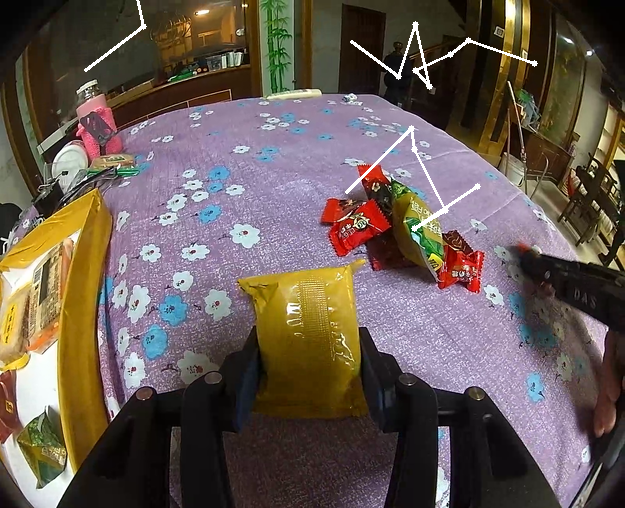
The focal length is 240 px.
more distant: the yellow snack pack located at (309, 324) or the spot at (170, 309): The spot at (170, 309)
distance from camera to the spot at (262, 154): 26.6 cm
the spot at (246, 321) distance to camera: 13.2 cm
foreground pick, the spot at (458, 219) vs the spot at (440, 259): The spot at (440, 259)
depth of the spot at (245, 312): 13.6 cm
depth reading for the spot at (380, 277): 15.3 cm
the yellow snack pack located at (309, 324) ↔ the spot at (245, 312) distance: 5.4 cm
